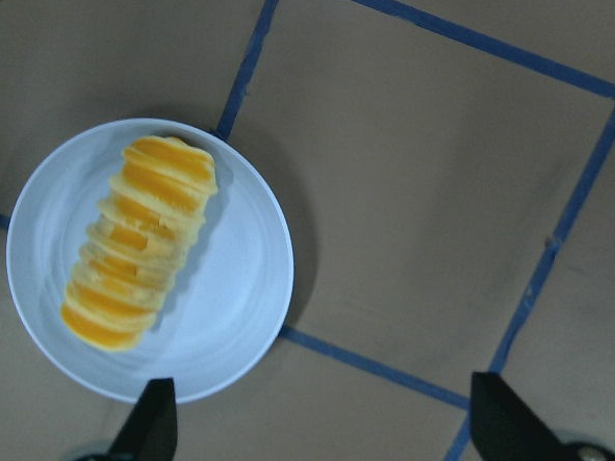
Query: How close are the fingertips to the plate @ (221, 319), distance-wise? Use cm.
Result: 19.8
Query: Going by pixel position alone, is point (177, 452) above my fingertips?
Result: no
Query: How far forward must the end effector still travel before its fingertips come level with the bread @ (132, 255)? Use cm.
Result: 14.5
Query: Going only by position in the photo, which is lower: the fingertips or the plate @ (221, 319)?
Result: the fingertips
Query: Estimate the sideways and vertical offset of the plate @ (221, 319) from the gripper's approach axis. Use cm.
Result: left: 5.8, down: 4.1
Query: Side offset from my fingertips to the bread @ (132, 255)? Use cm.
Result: left: 10.7
